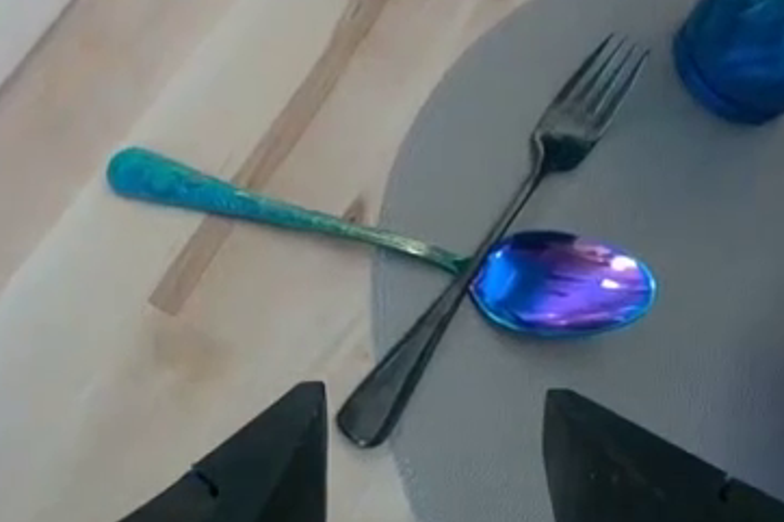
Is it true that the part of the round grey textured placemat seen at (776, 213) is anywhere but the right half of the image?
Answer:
No
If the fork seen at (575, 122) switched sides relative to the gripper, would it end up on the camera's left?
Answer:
Yes
